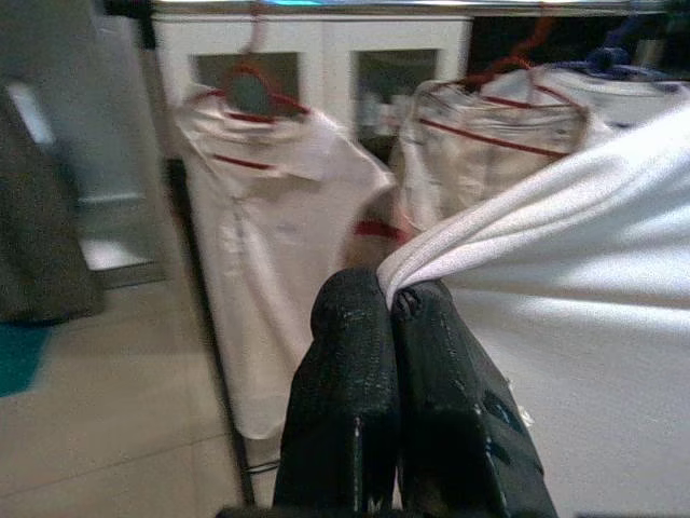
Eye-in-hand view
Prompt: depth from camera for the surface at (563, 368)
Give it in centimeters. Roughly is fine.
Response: About 11 centimetres

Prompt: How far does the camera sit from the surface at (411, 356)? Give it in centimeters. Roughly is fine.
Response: About 7 centimetres

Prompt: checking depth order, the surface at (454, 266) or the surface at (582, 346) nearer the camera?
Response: The surface at (454, 266)

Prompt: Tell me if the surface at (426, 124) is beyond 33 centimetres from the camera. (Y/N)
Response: Y

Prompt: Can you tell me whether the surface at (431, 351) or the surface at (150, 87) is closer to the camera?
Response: The surface at (431, 351)

